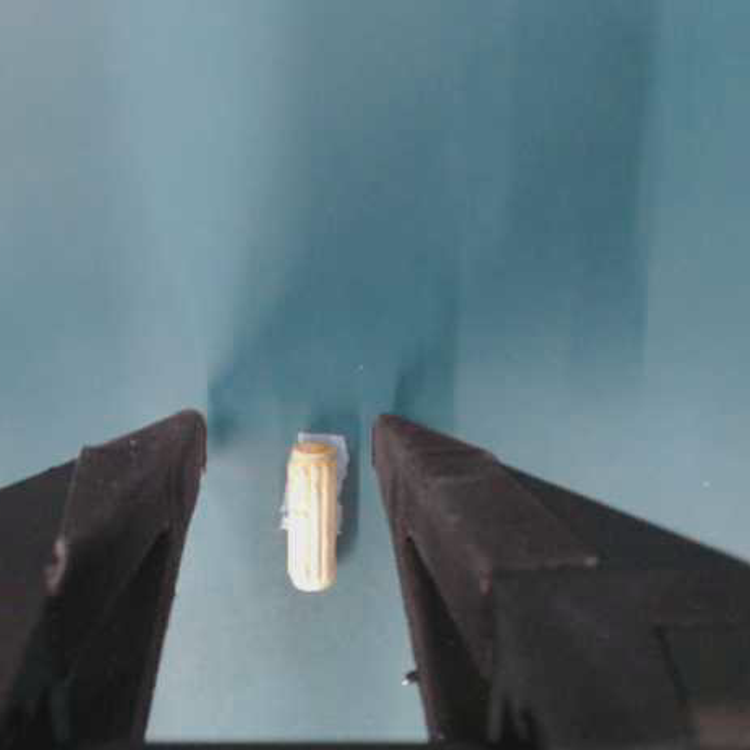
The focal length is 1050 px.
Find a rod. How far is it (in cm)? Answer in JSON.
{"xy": [311, 515], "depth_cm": 17.9}
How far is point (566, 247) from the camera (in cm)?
16.8
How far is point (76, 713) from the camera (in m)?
0.108
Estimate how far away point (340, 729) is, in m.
0.199
